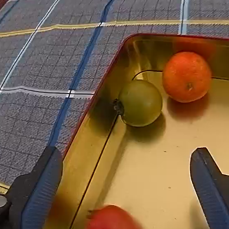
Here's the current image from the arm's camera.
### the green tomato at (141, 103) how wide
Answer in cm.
Approx. 3.5 cm.

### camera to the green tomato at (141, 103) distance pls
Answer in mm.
Approx. 186 mm.

